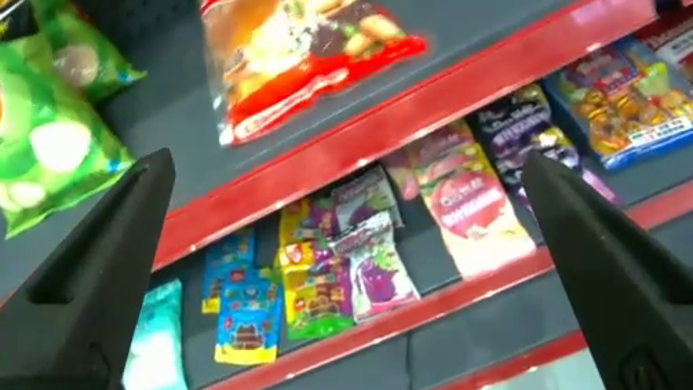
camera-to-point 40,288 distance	8 centimetres
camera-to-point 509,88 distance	35 centimetres
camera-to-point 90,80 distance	49 centimetres
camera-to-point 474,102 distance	35 centimetres
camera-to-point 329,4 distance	34 centimetres
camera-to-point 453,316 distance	102 centimetres
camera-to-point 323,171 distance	37 centimetres
